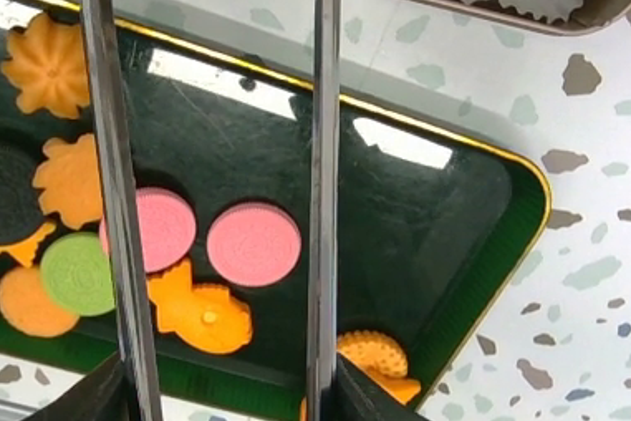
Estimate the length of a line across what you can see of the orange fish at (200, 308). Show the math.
Actual span ≈ 3.3 cm
Edges: (180, 337), (218, 285)
Span in pixels = √((218 - 180)² + (337 - 285)²) = 64 px
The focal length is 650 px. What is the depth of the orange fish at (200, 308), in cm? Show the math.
Distance = focal length · actual span / span in pixels = 650 · 3.3 / 64 = 33.5 cm
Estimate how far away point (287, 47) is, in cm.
26.8
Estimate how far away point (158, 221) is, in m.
0.296
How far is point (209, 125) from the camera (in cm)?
28.5
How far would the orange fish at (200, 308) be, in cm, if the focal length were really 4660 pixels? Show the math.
Distance = focal length · actual span / span in pixels = 4660 · 3.3 / 64 = 240.3 cm
